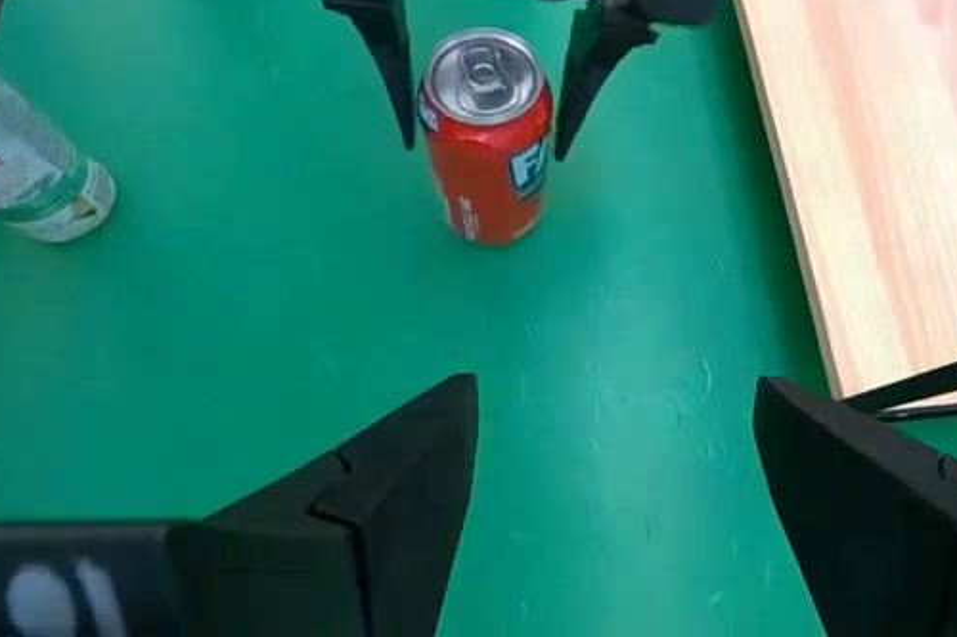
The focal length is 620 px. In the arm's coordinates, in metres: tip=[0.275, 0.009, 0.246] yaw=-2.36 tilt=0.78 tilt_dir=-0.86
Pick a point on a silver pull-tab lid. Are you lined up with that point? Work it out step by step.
Silver pull-tab lid: at (483, 77)
Where the gripper would land if lowered straight down: (550, 518)
Gap right in the image ≈ -0.040 m
Gap up in the image ≈ 0.184 m
Image right, in the arm's axes = (cos(yaw), sin(yaw)) = (cos(-2.36), sin(-2.36)) = (-0.710, -0.704)
Image up, in the arm's axes = (-sin(yaw), cos(yaw)) = (0.704, -0.710)
Move = gap right × image right + gap up × image up = -0.040 × (-0.710, -0.704) + 0.184 × (0.704, -0.710) = (0.158, -0.102) m
New position = tip + move = (0.275, 0.009) + (0.158, -0.102) = (0.433, -0.093) m
Length of the move = √(0.158² + (-0.102)²) = 0.188 m
Lined up (within 0.02 m)? 0.188 ≥ 0.02, so no
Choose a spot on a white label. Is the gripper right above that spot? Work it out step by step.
White label: at (12, 150)
Where the gripper would land if lowered straight down: (550, 518)
Gap right in the image ≈ -0.268 m
Gap up in the image ≈ 0.157 m
Image right, in the arm's axes = (cos(yaw), sin(yaw)) = (cos(-2.36), sin(-2.36)) = (-0.710, -0.704)
Image up, in the arm's axes = (-sin(yaw), cos(yaw)) = (0.704, -0.710)
Move = gap right × image right + gap up × image up = -0.268 × (-0.710, -0.704) + 0.157 × (0.704, -0.710) = (0.301, 0.077) m
New position = tip + move = (0.275, 0.009) + (0.301, 0.077) = (0.576, 0.086) m
Length of the move = √(0.301² + 0.077²) = 0.311 m
Lined up (within 0.02 m)? 0.311 ≥ 0.02, so no
